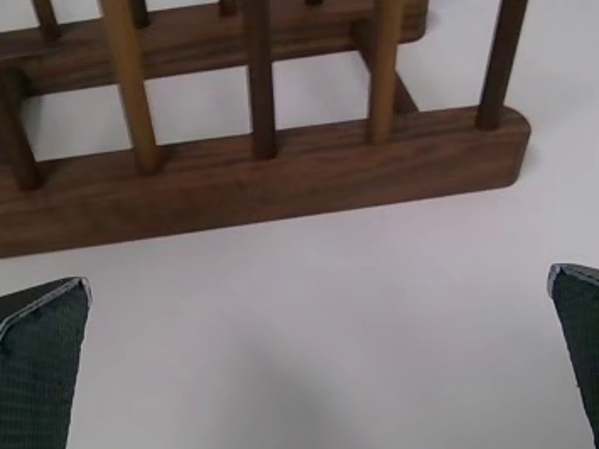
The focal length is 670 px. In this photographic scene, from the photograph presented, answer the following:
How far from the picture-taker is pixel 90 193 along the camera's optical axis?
203mm

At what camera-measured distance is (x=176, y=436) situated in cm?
16.4

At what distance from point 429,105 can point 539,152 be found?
45 mm

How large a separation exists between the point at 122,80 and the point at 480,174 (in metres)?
0.116

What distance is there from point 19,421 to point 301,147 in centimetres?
14.8

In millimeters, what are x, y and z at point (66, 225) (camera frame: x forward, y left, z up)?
(206, 73, 0)

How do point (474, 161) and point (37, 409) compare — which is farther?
point (474, 161)

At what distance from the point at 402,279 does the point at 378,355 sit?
0.028 meters

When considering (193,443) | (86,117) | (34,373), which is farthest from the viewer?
(86,117)

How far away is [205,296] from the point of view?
0.196 meters

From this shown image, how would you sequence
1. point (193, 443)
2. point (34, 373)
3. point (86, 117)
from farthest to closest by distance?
1. point (86, 117)
2. point (193, 443)
3. point (34, 373)

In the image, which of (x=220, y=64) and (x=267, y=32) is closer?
(x=267, y=32)

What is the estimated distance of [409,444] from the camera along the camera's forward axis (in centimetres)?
15.9

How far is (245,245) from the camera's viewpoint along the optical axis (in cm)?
20.9

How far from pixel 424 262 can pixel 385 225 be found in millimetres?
20

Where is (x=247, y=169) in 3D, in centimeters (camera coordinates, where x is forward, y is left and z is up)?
(20.5, 1.6, 1.7)

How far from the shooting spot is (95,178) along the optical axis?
0.676 feet

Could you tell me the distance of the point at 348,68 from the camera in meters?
0.278

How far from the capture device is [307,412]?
167 mm

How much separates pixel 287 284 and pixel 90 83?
0.144m

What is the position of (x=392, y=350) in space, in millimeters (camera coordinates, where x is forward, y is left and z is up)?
(176, -24, -33)

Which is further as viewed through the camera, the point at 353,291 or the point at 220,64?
the point at 220,64

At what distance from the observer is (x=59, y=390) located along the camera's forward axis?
0.086 m
